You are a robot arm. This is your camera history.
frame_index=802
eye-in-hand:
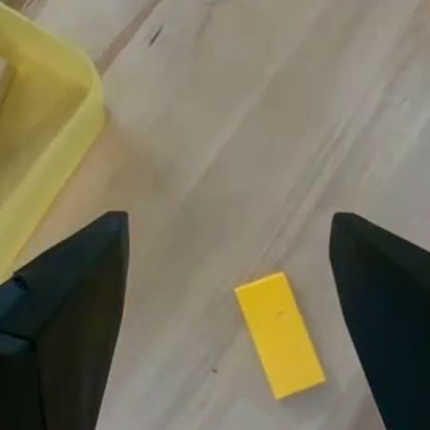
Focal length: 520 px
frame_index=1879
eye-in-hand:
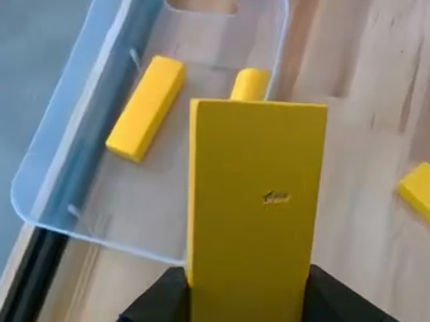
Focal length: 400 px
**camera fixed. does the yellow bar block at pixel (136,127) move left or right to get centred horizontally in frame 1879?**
Right

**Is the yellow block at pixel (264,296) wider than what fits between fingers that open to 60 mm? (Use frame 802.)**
No

